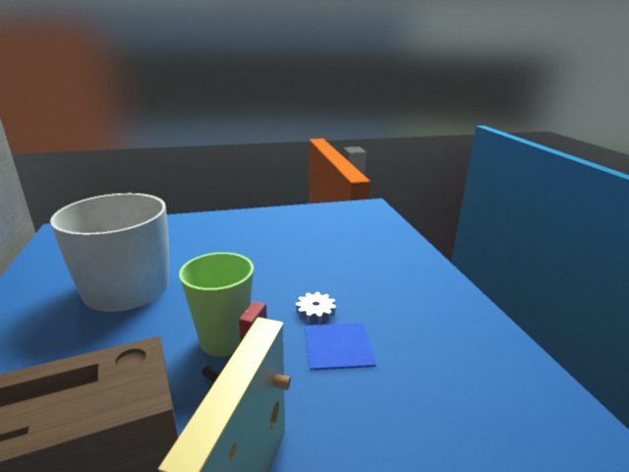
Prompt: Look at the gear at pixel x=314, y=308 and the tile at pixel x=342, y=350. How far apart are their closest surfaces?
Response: 0.7 cm

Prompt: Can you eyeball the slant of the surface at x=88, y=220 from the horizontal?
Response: 87 deg

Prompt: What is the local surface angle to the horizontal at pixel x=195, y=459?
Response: 0 deg

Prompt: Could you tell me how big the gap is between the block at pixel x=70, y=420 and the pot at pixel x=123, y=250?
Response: 17.1 cm

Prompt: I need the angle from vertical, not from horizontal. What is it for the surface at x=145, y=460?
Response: 0 deg

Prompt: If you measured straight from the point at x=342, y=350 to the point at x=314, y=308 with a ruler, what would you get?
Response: 8.5 cm

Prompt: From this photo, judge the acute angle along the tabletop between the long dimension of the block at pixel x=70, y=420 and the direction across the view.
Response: 24 deg

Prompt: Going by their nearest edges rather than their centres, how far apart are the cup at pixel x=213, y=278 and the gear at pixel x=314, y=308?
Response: 7.7 cm

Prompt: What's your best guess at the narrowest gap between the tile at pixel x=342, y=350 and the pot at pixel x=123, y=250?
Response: 23.5 cm

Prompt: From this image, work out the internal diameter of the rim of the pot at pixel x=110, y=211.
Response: 14.4 cm

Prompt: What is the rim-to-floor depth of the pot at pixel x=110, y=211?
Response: 12.5 cm

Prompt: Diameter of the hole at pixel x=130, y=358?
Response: 2.9 cm

